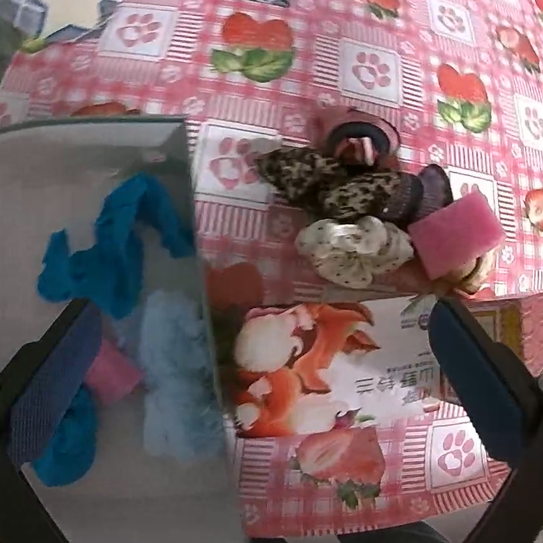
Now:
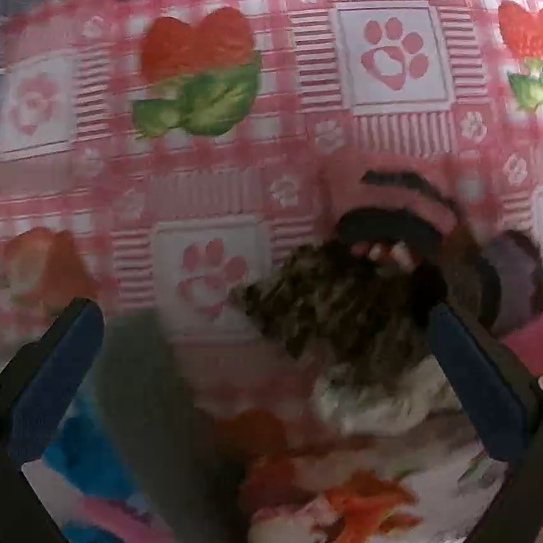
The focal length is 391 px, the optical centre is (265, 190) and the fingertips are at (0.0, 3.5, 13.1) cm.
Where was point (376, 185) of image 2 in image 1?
[356, 114]
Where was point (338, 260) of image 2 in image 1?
[327, 154]
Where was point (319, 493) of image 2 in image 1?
[300, 302]
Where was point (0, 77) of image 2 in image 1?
[117, 5]
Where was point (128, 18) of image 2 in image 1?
[219, 5]
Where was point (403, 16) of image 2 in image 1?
[380, 54]
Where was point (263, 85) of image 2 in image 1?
[294, 64]
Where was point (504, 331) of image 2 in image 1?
[426, 216]
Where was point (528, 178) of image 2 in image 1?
[444, 160]
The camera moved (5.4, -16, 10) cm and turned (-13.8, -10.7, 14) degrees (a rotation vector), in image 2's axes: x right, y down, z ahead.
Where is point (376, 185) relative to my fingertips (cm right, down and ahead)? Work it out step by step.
In image 1: (356, 114)
Lens distortion: small
Corrected for the turn = (356, 114) rotated by (13.8, 10.7, -14) degrees = (412, -32)
Disparity in y = -32 − 185 = -217 px
Pixels from centre = -32 − 190 = -222 px
Depth = (focal length × move down − pixels from centre × move ahead) ÷ disparity = (391 × (-16) − (-222) × 10) ÷ (-217) = (-6256 − (-2220)) ÷ (-217) = -4036 ÷ (-217) = 18.6 cm
Right of the camera = (x − centre x) × depth ÷ focal length = (376 − 265) × 18.6 ÷ 391 = 5.3 cm
Down from the camera = (y − centre y) × depth ÷ focal length = (185 − 190) × 18.6 ÷ 391 = -0.2 cm
Offset = (right, down, depth) − fingertips = (5.3, -0.2, 18.6) − (0.0, 3.5, 13.1) = (5.3, -3.7, 5.5) cm
Between the fingers? no
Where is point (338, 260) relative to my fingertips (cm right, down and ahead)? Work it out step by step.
In image 1: (327, 154)
Lens distortion: small
Corrected for the turn = (327, 154) rotated by (13.8, 10.7, -14) degrees = (387, 26)
Disparity in y = 26 − 260 = -234 px
Pixels from centre = 26 − 190 = -164 px
Depth = (focal length × move down − pixels from centre × move ahead) ÷ disparity = (391 × (-16) − (-164) × 10) ÷ (-234) = (-6256 − (-1640)) ÷ (-234) = -4616 ÷ (-234) = 19.7 cm
Right of the camera = (x − centre x) × depth ÷ focal length = (338 − 265) × 19.7 ÷ 391 = 3.7 cm
Down from the camera = (y − centre y) × depth ÷ focal length = (260 − 190) × 19.7 ÷ 391 = 3.5 cm
Offset = (right, down, depth) − fingertips = (3.7, 3.5, 19.7) − (0.0, 3.5, 13.1) = (3.7, 0.0, 6.6) cm
Between the fingers? no
